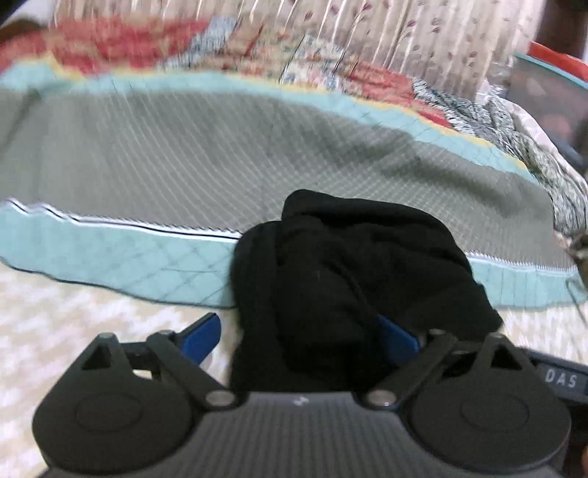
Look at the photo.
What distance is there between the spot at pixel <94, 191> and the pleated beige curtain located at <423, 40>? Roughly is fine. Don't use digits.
one hundred twenty centimetres

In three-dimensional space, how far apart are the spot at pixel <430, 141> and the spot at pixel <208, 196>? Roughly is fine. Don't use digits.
thirty-five centimetres

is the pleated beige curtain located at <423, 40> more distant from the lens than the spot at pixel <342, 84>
yes

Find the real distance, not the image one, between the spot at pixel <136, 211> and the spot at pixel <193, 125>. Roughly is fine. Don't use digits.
fifteen centimetres

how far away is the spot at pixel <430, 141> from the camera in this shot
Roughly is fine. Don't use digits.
thirty-nine centimetres

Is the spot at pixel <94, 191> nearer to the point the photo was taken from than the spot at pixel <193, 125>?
yes

